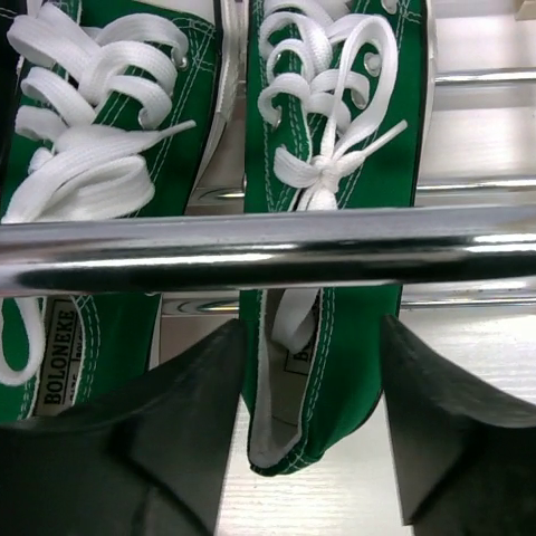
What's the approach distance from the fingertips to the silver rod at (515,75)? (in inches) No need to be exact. 6 in in the pointing direction.
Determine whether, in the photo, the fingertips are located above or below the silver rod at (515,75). In the photo, the fingertips are below the silver rod at (515,75).
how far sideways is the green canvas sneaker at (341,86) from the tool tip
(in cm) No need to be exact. Something like 1 cm to the right.
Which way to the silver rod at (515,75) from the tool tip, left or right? The silver rod at (515,75)? right.
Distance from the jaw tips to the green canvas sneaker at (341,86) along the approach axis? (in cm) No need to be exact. The green canvas sneaker at (341,86) is 6 cm ahead.
